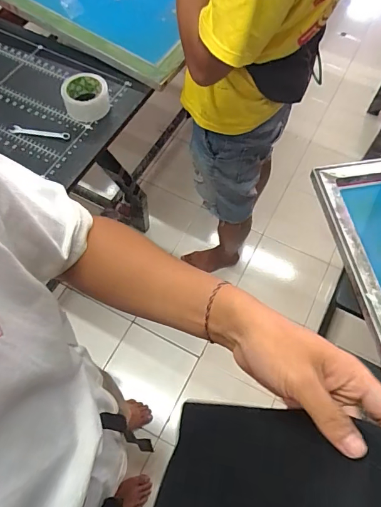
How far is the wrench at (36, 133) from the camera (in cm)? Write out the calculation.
Opposite edges: (9, 129), (70, 137)
Actual span across the line of sight ≈ 13.4 cm
Apparent span = √((70 - 9)² + (137 - 129)²) = 62 px
Focal length ≈ 400 px
Distance from the camera = focal length × actual span / apparent span = 400 × 13.4 / 62 = 86.5 cm
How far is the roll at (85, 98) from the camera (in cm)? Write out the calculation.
Opposite edges: (85, 72), (85, 123)
Actual span across the line of sight ≈ 11.6 cm
Apparent span = 123 - 72 = 51 px
Distance from the camera = focal length × actual span / apparent span = 400 × 11.6 / 51 = 91.0 cm
